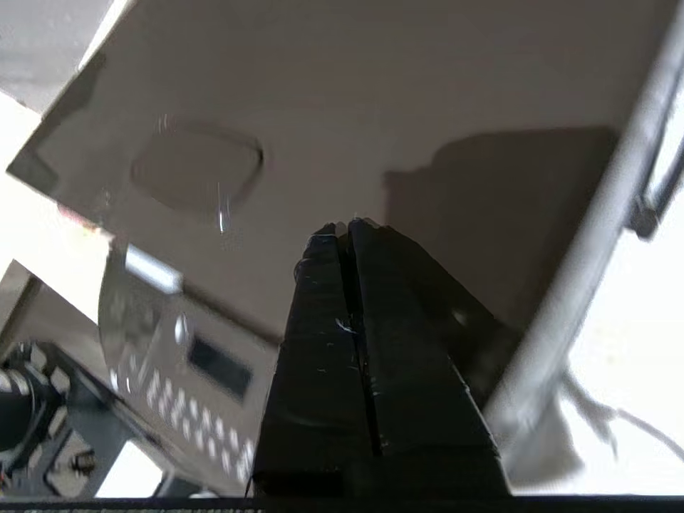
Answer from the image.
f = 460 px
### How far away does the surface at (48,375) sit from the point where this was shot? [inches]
20.2 in

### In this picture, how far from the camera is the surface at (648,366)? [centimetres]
30.9 cm

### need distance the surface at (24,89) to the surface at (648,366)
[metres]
0.723 m

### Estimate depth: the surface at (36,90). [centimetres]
58.2 cm

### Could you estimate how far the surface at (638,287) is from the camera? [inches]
12.5 in

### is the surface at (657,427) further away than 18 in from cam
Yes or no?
no

